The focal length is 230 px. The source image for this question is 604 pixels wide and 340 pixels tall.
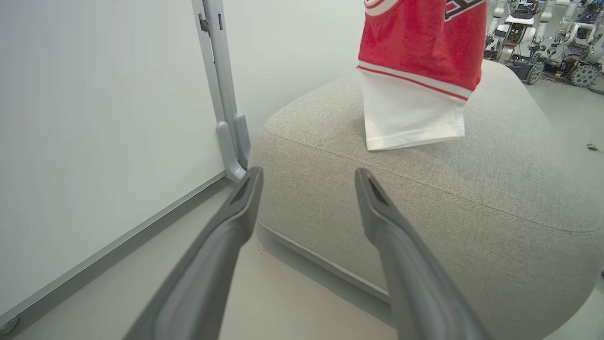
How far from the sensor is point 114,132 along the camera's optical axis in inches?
18.19

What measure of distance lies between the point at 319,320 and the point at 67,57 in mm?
672

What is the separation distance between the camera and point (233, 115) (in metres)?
0.702

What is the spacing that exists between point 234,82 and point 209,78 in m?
0.085

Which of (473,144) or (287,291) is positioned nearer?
(473,144)

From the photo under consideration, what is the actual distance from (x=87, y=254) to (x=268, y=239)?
16.39 inches

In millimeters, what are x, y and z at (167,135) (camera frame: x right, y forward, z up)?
(-332, 559, 106)

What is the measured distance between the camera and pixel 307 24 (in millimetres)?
828

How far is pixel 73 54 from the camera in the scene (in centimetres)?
36.7

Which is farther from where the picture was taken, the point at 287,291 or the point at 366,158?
the point at 287,291

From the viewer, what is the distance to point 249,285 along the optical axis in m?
0.530

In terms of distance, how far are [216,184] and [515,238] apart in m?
0.784

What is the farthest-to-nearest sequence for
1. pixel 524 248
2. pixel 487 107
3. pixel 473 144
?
pixel 487 107
pixel 473 144
pixel 524 248

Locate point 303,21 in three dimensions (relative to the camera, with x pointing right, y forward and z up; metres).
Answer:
(0.000, 0.806, 0.562)

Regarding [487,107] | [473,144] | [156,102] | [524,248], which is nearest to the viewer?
[524,248]

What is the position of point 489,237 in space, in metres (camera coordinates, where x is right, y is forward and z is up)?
(0.226, 0.272, -0.071)

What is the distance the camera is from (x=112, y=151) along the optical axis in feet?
1.538

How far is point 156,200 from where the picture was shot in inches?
23.36

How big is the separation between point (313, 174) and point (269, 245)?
32.1cm

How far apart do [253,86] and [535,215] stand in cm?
72.3

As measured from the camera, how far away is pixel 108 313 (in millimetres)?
466

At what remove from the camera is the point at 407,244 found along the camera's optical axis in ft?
0.253

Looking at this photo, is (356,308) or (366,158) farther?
(356,308)
